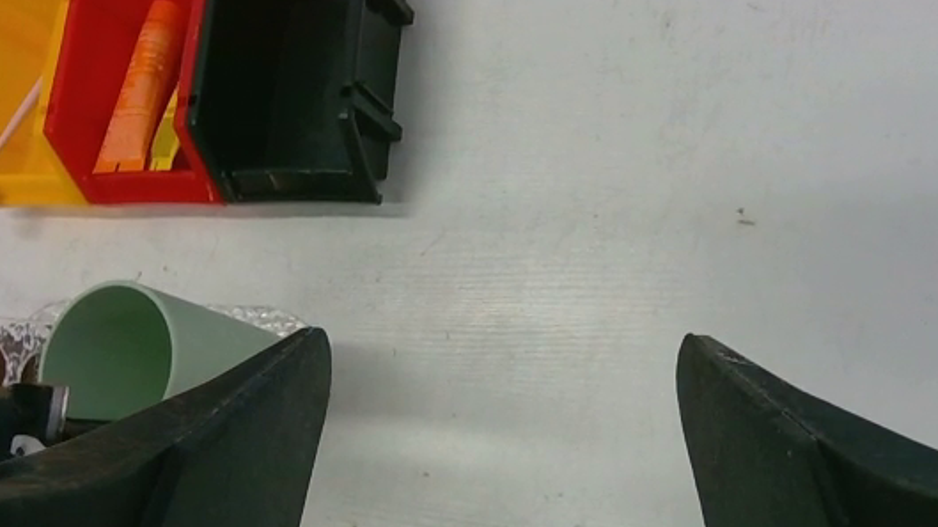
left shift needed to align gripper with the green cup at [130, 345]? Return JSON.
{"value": true}
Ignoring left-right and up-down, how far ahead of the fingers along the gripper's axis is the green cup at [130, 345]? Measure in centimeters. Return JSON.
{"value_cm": 13.4}
